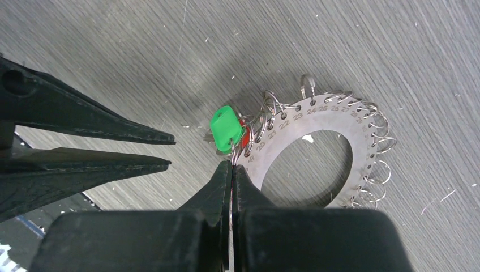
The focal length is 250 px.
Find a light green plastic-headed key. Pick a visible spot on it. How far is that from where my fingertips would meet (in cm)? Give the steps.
Where the fingertips would meet: at (232, 168), depth ≈ 14.9 cm
Light green plastic-headed key: at (225, 127), depth ≈ 16.9 cm
Ahead = object depth − fingertip depth = 16.9 − 14.9 = 2.0 cm
Right of the fingertips ≈ -0.5 cm
Down from the fingertips ≈ -2.6 cm
Straight-line distance = √(ahead² + right² + down²) = √(2.0² + (-0.5)² + (-2.6)²) = 3.3 cm
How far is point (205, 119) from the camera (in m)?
0.206
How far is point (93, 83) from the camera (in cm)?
19.4
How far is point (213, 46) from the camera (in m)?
0.189
